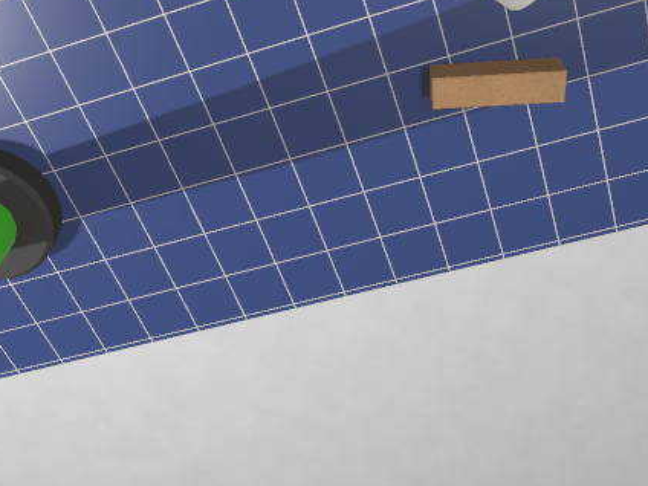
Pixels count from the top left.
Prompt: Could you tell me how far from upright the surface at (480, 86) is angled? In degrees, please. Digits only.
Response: 90

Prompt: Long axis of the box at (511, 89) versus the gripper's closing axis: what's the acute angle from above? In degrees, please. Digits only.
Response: 4

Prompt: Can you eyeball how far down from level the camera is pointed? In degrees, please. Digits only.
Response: 54

